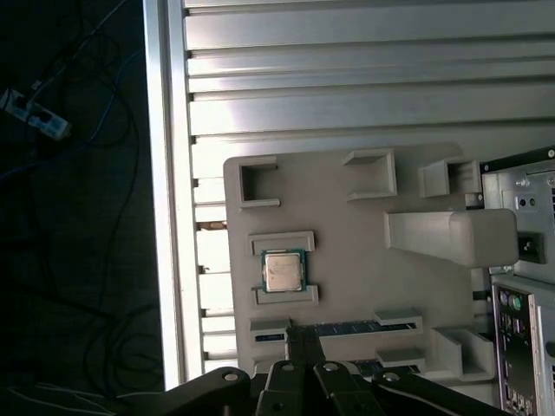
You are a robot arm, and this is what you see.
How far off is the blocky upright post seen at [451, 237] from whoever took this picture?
7.3 in
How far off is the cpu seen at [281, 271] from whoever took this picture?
11.6 in
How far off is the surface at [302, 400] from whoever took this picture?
3.5 in
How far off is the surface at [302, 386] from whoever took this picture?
3.9 in
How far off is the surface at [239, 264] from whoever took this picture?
12.1 in
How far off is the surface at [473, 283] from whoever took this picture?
12.5 in
